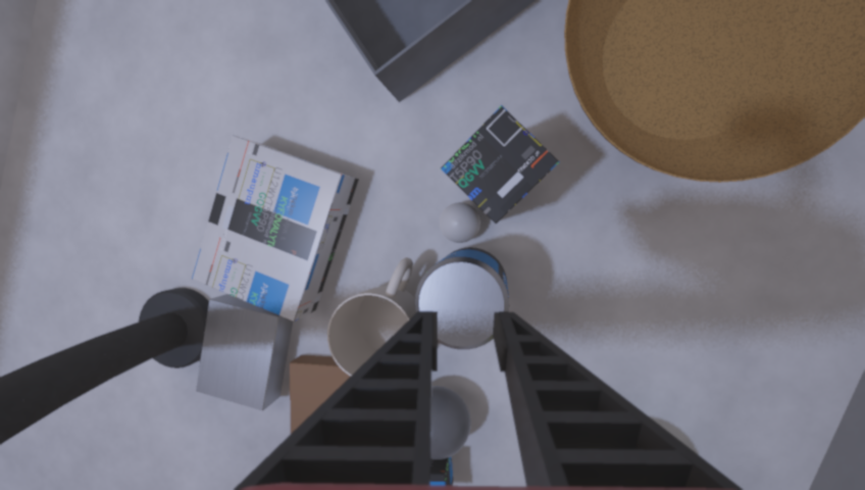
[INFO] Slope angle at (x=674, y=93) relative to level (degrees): 0
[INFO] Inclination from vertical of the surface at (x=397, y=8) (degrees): 90
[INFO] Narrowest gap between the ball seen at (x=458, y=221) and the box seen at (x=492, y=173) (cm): 0.6
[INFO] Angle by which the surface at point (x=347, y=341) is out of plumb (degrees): 4
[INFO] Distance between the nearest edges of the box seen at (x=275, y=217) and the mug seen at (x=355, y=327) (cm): 4.1
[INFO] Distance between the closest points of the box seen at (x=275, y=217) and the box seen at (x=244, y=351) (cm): 0.8
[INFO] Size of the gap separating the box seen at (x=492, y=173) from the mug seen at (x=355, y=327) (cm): 8.2
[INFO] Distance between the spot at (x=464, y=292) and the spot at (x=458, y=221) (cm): 8.9
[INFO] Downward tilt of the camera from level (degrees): 80
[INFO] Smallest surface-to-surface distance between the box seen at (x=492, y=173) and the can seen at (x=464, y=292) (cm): 3.1
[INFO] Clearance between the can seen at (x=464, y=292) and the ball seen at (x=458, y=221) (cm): 0.6
